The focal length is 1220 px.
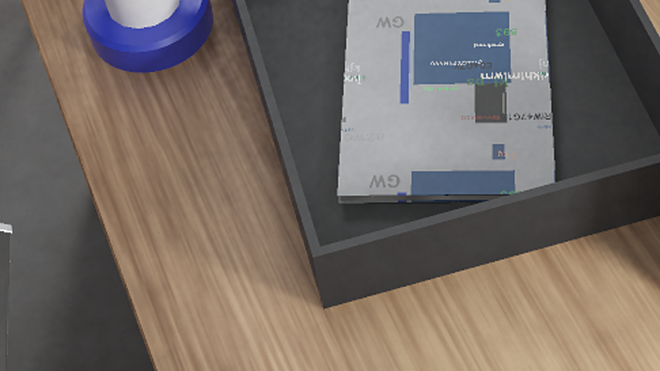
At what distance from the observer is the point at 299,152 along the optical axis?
987 mm

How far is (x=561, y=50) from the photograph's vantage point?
3.350 ft

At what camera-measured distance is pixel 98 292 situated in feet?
5.788

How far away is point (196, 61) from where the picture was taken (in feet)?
3.465

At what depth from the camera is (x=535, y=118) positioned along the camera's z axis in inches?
38.18

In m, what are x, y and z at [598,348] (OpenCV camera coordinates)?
(0.192, 0.116, 0.868)

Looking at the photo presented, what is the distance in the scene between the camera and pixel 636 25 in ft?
3.118

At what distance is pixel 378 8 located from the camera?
105.1 centimetres

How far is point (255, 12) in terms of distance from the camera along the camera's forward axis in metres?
1.078

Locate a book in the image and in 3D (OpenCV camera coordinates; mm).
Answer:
(446, 83), at (95, -83, 998)

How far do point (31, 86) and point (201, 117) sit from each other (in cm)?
105.5

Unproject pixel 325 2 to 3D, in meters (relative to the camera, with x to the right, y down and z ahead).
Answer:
(-0.004, -0.161, 1.077)
